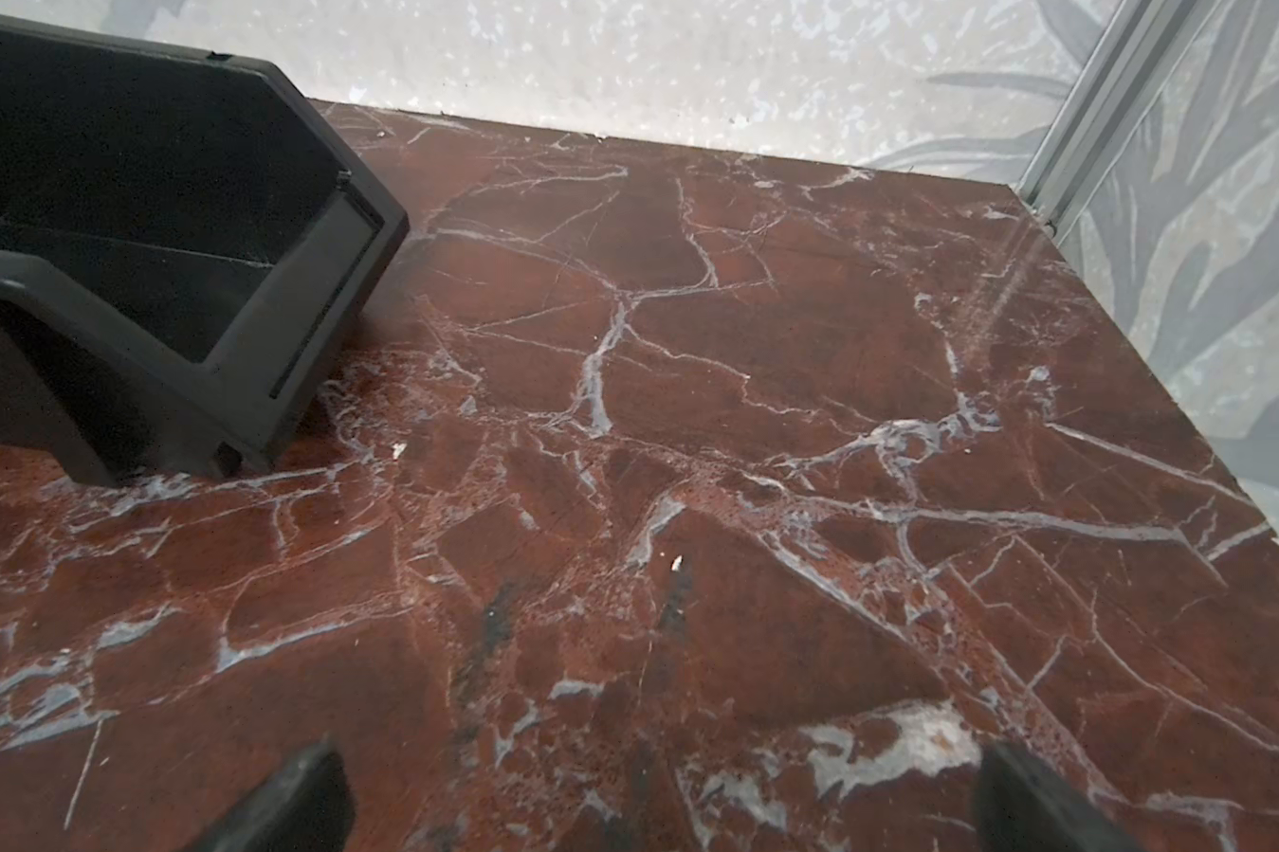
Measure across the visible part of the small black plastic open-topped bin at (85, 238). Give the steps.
Physical size ≈ 13.6 cm
Edges: (40, 447), (99, 35)
Size in pixels = √((99 - 40)² + (447 - 35)²) = 416 px
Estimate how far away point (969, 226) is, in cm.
39.1
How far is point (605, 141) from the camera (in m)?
0.394
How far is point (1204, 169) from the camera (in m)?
0.371
